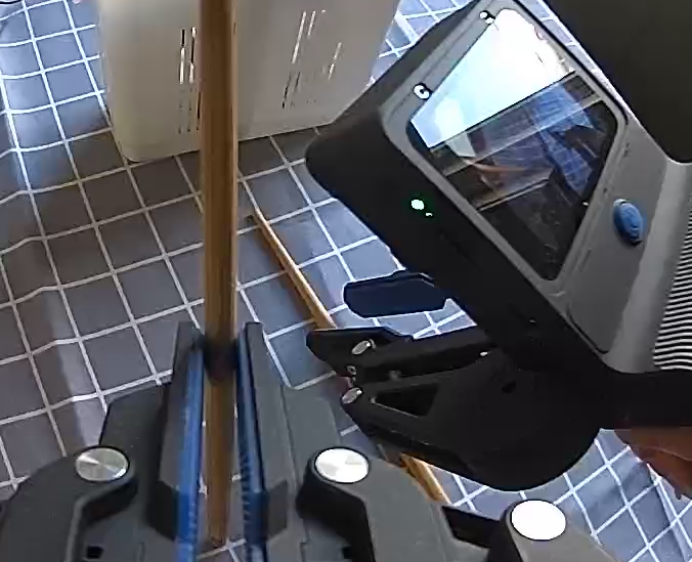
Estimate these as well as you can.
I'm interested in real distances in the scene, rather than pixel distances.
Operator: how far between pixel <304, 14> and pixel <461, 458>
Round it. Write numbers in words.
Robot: Eighteen centimetres.
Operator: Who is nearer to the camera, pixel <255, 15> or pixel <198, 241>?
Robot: Pixel <255, 15>.
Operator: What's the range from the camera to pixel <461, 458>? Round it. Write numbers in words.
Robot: Sixteen centimetres.
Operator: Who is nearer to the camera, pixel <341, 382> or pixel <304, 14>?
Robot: Pixel <304, 14>.
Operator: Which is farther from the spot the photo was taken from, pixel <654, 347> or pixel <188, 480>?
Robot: Pixel <654, 347>.
